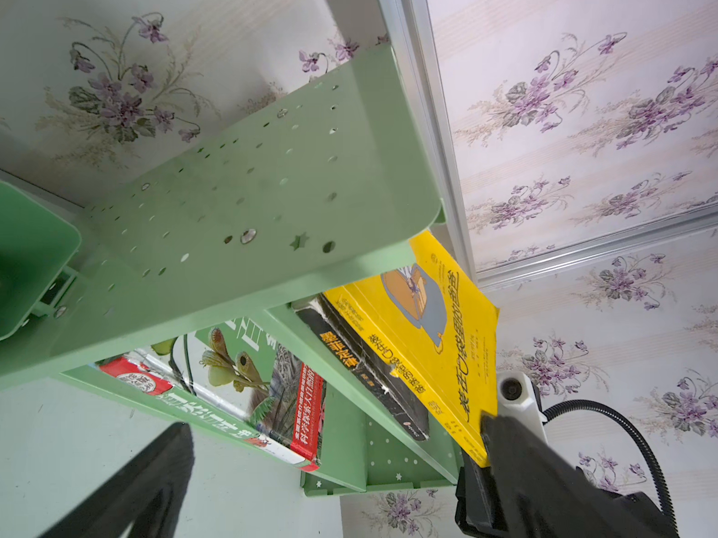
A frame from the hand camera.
How far should you strafe to line up with the yellow book? Give it in cm. Round it.
Answer:
Right by 6 centimetres
fingertips to the yellow book, forward component along the approach axis only? Give it in cm. Round it.
Answer:
13 centimetres
